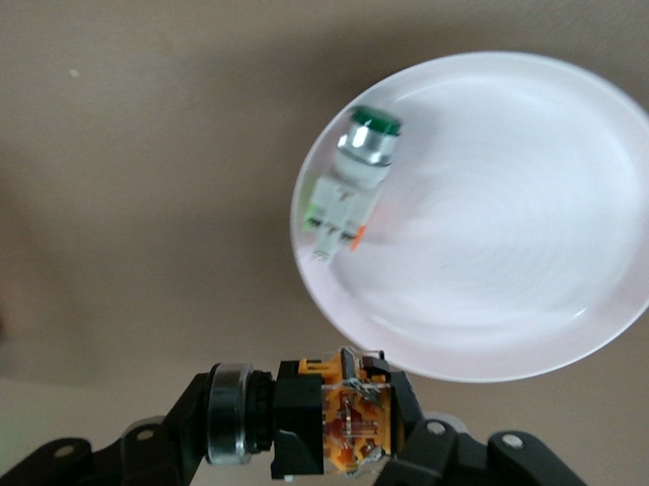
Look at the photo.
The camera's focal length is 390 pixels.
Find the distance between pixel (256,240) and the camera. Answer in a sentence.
It's about 26 centimeters away.
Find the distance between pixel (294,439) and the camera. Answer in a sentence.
It's about 13 centimeters away.
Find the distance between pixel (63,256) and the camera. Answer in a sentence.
It's about 33 centimeters away.
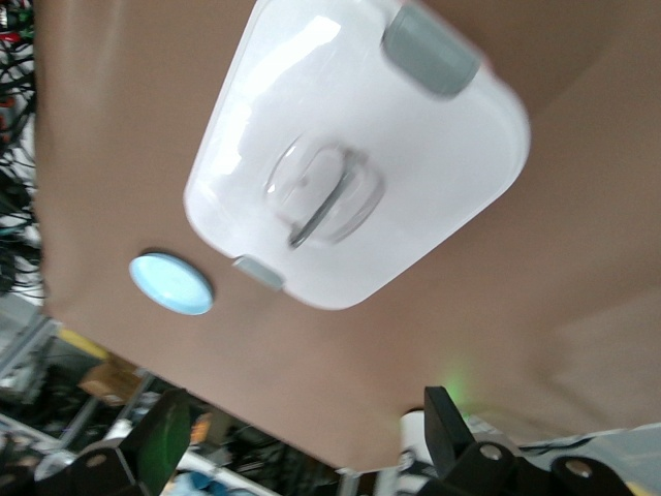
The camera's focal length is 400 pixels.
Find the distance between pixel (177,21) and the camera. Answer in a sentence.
It's about 46 centimeters away.
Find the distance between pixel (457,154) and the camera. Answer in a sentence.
It's about 31 centimeters away.
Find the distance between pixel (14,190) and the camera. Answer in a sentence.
It's about 80 centimeters away.
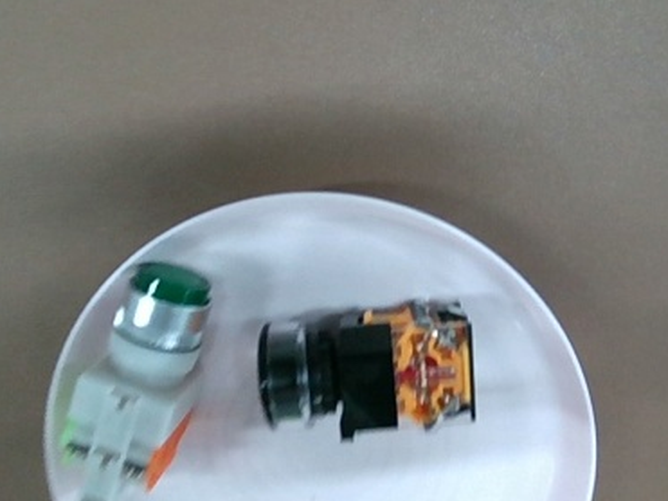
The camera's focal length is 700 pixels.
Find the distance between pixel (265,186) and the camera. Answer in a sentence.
It's about 24 centimeters away.
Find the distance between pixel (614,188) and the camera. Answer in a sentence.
It's about 23 centimeters away.
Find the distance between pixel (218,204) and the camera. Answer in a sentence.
It's about 24 centimeters away.
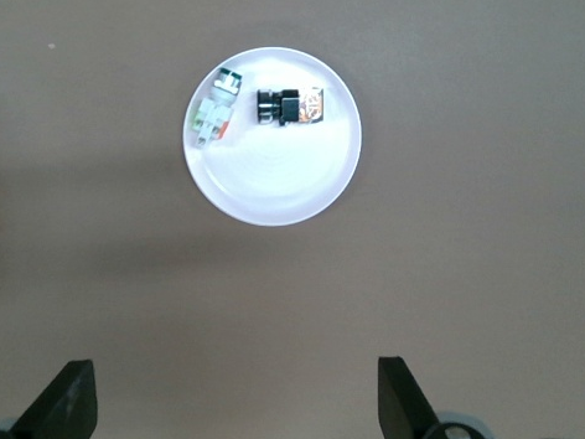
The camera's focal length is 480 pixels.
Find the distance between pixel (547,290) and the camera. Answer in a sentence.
It's about 57 centimeters away.
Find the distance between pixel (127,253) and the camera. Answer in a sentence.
It's about 54 centimeters away.
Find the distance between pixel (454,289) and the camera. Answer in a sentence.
It's about 56 centimeters away.
